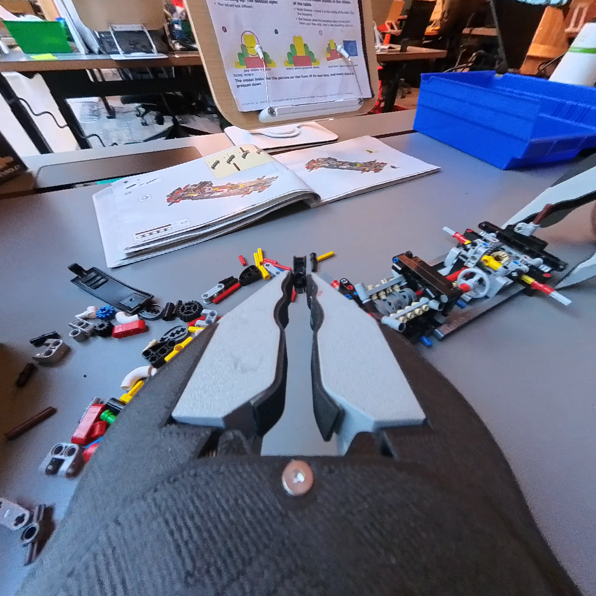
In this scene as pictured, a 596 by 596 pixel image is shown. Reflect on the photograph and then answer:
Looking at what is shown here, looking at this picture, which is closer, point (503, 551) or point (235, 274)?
point (503, 551)

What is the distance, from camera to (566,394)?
182 millimetres

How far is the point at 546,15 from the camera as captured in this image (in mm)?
2144

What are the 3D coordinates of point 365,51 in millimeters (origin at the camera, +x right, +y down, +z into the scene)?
(129, -470, 489)

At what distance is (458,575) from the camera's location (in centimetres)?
3.9

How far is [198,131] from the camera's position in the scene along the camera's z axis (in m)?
2.31

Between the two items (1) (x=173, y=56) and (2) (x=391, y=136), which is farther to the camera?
(1) (x=173, y=56)

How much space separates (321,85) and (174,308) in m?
0.47

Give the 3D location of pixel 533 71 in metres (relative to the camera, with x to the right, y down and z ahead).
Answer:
(2.104, -2.020, 2.270)

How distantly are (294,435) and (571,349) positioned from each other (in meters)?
0.24

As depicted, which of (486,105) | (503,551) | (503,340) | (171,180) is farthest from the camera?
(486,105)

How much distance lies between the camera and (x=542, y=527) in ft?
0.44

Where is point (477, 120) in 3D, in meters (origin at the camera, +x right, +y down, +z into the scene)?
(0.334, -0.330, 0.473)

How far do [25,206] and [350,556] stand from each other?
0.51 meters

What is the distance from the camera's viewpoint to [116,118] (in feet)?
9.87

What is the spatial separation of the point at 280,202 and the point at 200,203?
109mm

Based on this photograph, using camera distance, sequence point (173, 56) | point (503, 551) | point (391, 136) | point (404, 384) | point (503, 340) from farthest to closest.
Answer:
point (173, 56) → point (391, 136) → point (503, 340) → point (404, 384) → point (503, 551)

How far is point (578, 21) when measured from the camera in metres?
2.24

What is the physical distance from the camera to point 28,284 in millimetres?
251

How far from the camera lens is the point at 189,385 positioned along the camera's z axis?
0.239 feet

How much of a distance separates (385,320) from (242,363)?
12.8 cm

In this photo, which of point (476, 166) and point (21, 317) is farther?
point (476, 166)

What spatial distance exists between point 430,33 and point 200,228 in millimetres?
5782
